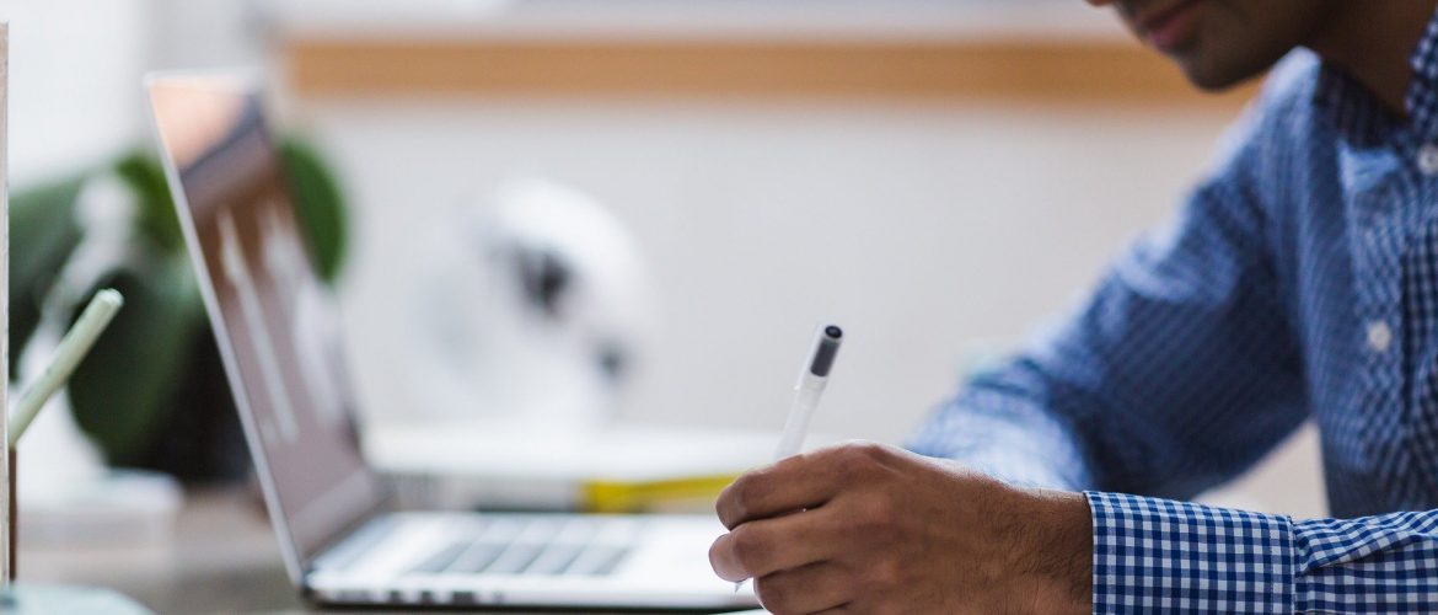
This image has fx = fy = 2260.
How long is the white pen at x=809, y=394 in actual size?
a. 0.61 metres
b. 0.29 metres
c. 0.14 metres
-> c.
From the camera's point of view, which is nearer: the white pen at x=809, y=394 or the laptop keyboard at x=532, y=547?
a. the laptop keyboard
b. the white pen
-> b.
